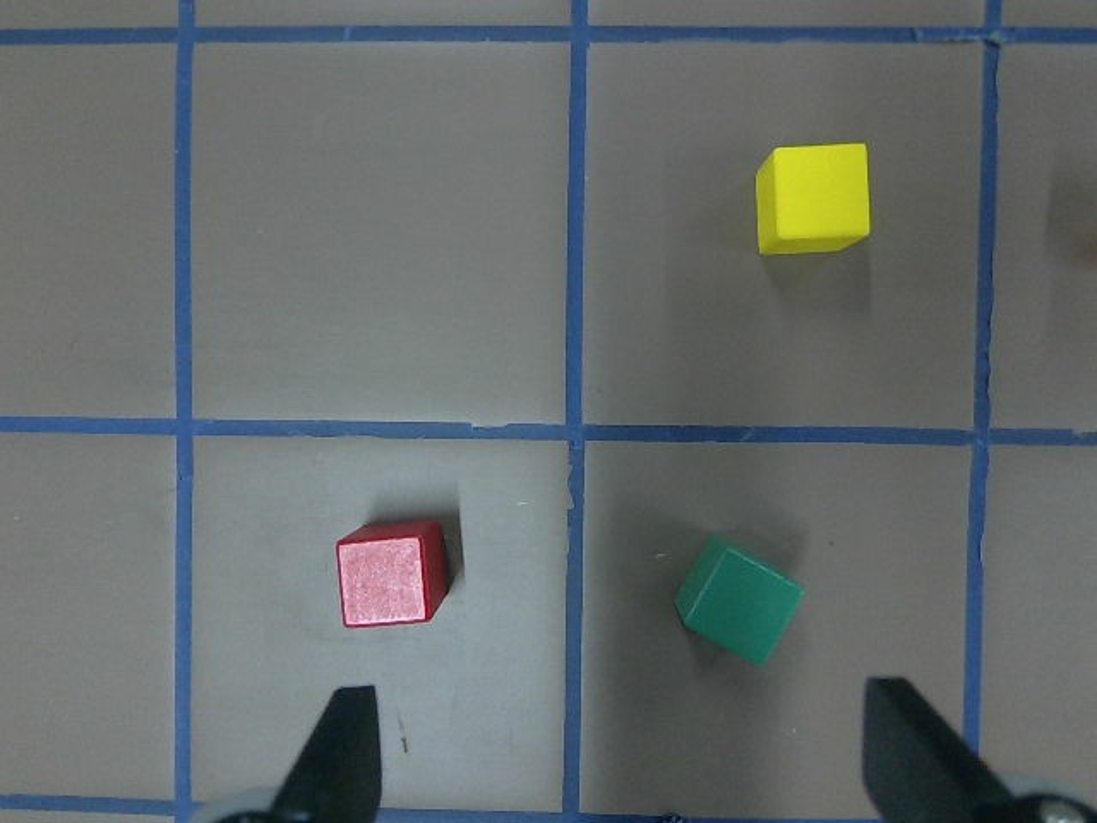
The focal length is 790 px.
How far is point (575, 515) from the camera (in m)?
0.482
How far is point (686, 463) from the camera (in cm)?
48.0
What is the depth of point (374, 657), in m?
0.489
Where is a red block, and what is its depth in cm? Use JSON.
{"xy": [395, 573], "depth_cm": 43.1}
